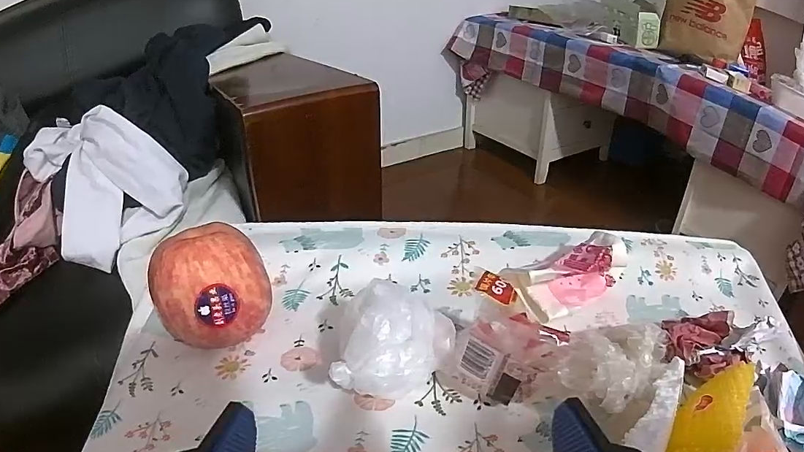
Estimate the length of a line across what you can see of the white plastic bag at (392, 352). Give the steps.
Physical size: about 5.8 cm
Edge pixels: (380, 397), (409, 291)
Size in the image = sqrt((409 - 380)^2 + (397 - 291)^2) = 110 px
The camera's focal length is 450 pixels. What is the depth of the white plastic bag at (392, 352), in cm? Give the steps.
Distance from the camera = focal length * physical size / size in the image = 450 * 5.8 / 110 = 23.7 cm
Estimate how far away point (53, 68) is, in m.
0.614
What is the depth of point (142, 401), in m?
0.238
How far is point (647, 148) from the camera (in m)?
1.572
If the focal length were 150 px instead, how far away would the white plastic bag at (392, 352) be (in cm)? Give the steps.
Distance from the camera = focal length * physical size / size in the image = 150 * 5.8 / 110 = 7.9 cm
